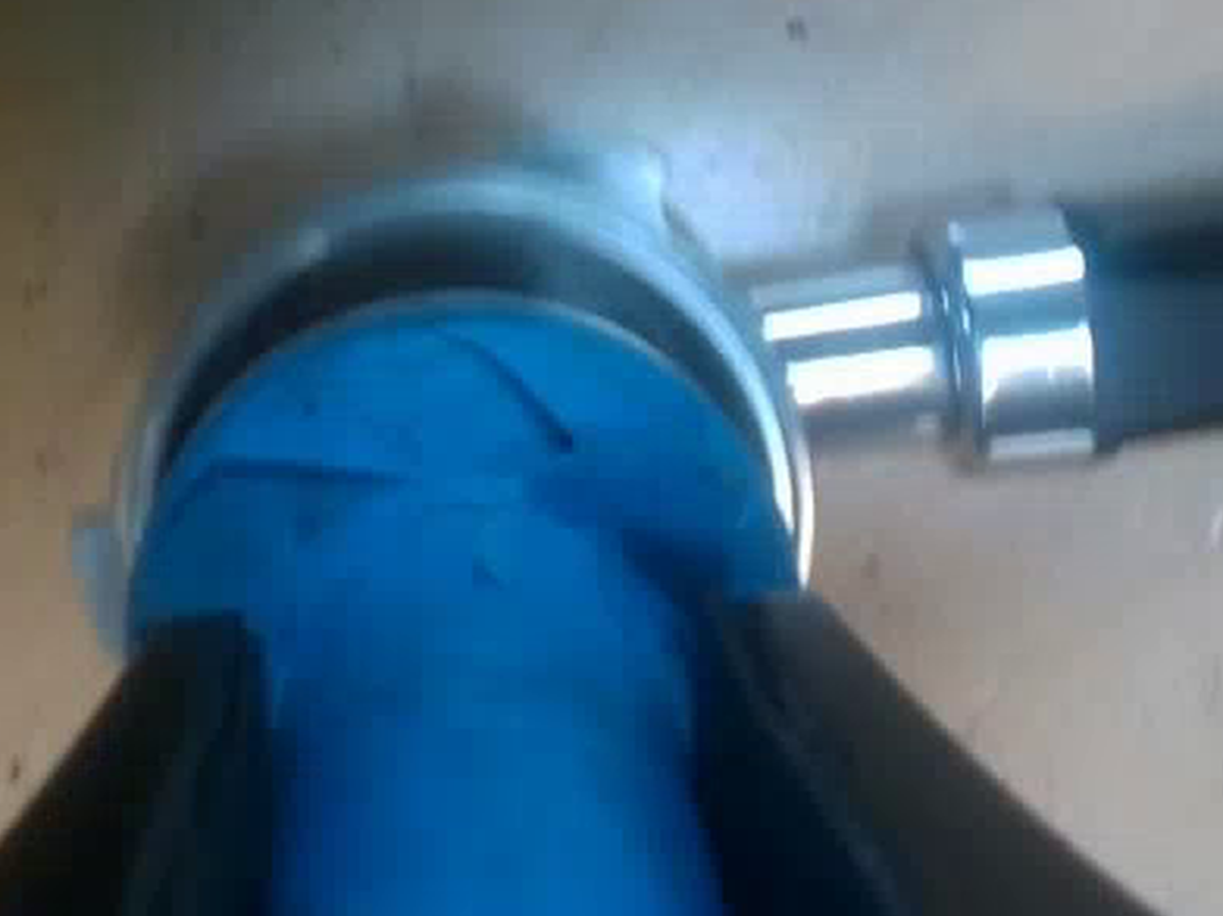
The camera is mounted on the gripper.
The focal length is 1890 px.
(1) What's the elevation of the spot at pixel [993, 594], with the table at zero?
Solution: 0mm.
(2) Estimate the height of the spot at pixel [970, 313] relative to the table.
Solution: 21mm.
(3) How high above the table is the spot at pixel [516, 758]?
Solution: 102mm.
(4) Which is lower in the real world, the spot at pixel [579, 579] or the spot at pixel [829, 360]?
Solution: The spot at pixel [829, 360].
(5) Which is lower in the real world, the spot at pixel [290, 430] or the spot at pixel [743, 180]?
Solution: The spot at pixel [743, 180].
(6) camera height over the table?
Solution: 197mm.
